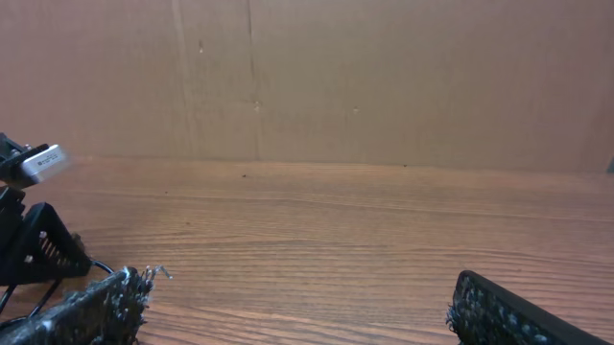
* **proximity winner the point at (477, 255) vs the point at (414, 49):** the point at (477, 255)
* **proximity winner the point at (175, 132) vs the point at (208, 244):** the point at (208, 244)
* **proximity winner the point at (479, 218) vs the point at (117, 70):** the point at (479, 218)
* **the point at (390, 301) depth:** 317 millimetres
